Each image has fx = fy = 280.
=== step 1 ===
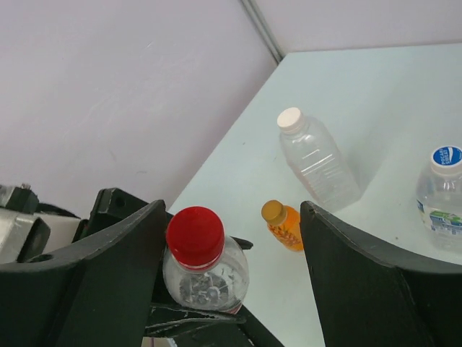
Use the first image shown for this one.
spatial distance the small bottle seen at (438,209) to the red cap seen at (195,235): 12 inches
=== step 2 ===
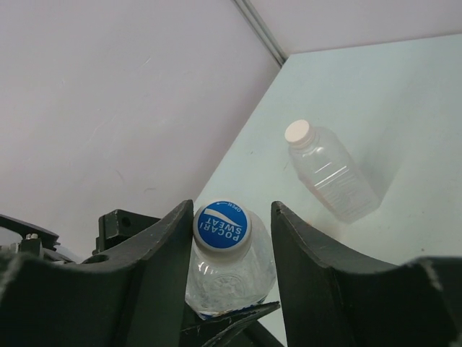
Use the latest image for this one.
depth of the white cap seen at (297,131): 15 inches
